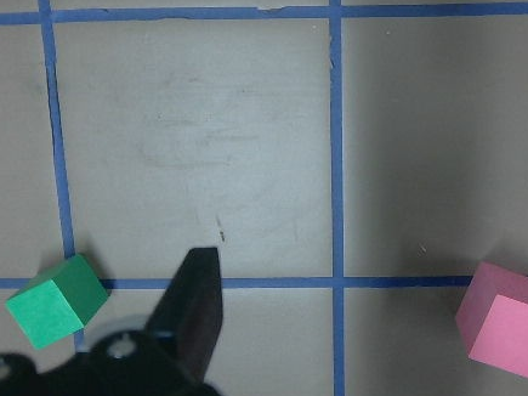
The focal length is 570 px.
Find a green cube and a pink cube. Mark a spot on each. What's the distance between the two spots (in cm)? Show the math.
Green cube: pixel (63, 297), depth ≈ 45.2 cm
Pink cube: pixel (507, 321), depth ≈ 43.8 cm
Gap in the image plane ≈ 35.1 cm
Depth gap = 45.2 − 43.8 = 1.4 cm
Distance = √(gap in the image plane² + depth gap²) = √(35.1² + 1.4²) = 35.1 cm
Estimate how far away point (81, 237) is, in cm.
49.4
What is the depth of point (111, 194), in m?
0.486
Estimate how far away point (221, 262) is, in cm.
49.7
